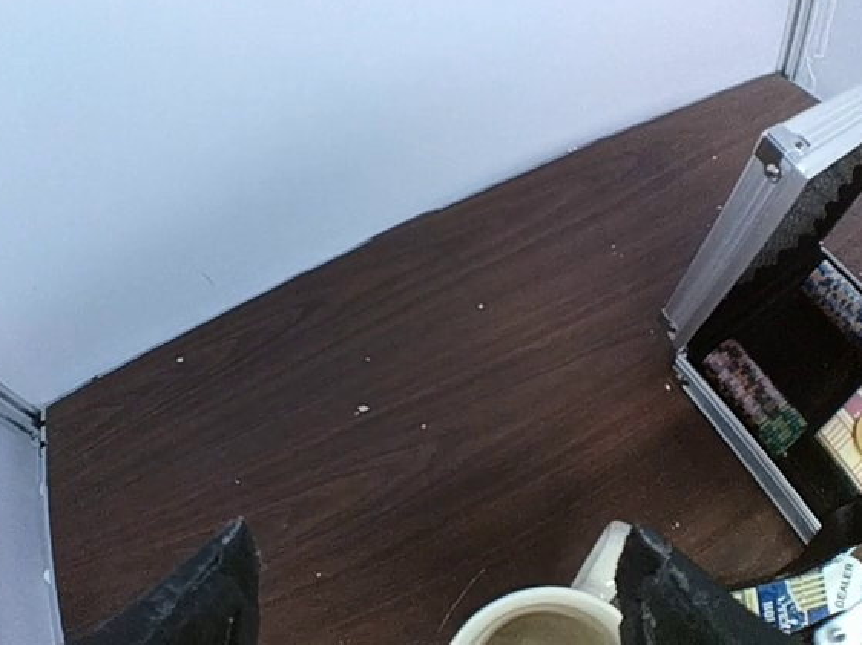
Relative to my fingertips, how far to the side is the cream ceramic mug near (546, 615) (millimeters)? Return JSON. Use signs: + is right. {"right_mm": 52}
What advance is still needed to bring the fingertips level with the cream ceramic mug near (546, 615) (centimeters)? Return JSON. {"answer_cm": 6.4}
